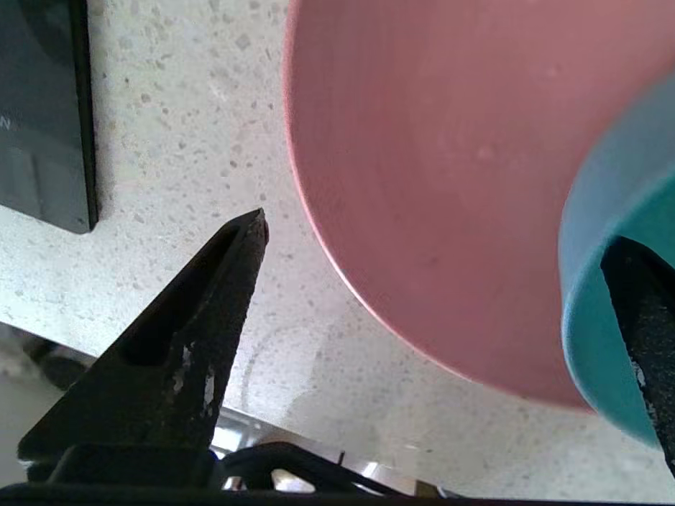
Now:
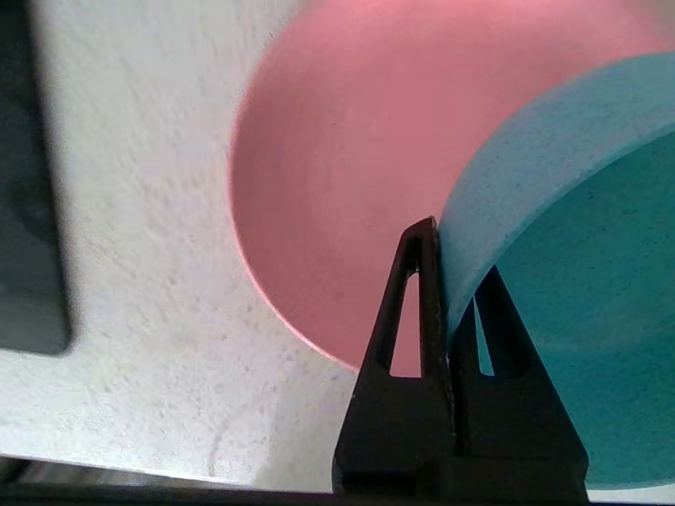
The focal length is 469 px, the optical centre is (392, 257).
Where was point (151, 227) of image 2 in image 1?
[214, 75]
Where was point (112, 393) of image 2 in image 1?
[141, 291]
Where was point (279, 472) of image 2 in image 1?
[323, 425]
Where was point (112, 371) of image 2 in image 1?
[143, 265]
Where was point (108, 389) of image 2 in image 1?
[136, 285]
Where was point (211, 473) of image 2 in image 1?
[244, 405]
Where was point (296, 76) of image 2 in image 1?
out of view
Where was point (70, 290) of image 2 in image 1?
[98, 148]
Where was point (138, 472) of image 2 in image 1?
hidden
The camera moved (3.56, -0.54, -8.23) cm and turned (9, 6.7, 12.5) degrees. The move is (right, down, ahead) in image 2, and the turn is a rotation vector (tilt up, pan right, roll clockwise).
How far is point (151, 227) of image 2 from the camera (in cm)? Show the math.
Same point in image 1: (214, 75)
Lens distortion: small
Without the rotation = (214, 75) rotated by (-9, -6.7, -12.5) degrees = (129, 196)
Shift in y = 196 - 227 = -31 px
Pixels from centre = 196 - 257 = -61 px
Depth = (focal length · move down - pixels from centre · move ahead) / shift = (469 · (-0.54) - (-61) · (-8.23)) / (-31) = (-253.26 - 502.03) / (-31) = -755.29 / (-31) = 24.4 cm
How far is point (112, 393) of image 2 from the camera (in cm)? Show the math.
Same point in image 1: (141, 291)
Lens distortion: small
Without the rotation = (141, 291) rotated by (-9, -6.7, -12.5) degrees = (79, 438)
Shift in y = 438 - 393 = 45 px
Pixels from centre = 438 - 257 = 181 px
Depth = (focal length · move down - pixels from centre · move ahead) / shift = (469 · (-0.54) - 181 · (-8.23)) / 45 = (-253.26 - (-1489.63)) / 45 = 1236.37 / 45 = 27.5 cm
